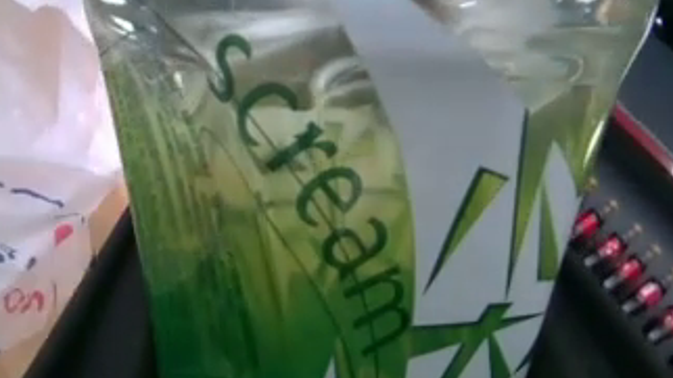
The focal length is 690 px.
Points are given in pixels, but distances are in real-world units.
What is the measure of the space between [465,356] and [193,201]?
0.04m

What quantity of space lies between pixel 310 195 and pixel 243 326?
0.060 ft

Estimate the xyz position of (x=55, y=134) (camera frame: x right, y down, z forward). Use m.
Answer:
(-0.110, -0.021, 0.262)

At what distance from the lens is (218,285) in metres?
0.08

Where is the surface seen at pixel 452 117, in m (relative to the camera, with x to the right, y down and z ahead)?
(0.011, -0.007, 0.070)

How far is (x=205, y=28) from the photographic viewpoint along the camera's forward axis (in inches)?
2.70

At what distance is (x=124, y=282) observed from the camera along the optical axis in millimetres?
96

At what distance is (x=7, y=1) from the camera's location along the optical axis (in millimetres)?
281

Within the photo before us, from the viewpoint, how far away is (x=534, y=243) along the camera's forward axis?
79 mm

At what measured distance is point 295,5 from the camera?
2.66 inches

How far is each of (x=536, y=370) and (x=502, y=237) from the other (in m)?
0.03

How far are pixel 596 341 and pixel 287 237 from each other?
0.148 feet

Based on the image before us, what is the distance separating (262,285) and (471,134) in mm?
27

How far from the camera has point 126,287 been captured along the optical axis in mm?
95

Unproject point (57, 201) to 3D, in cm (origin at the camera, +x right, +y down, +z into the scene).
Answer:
(-9.4, 0.4, 22.5)

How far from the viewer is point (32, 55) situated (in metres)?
0.28

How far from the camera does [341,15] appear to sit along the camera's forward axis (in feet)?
0.22
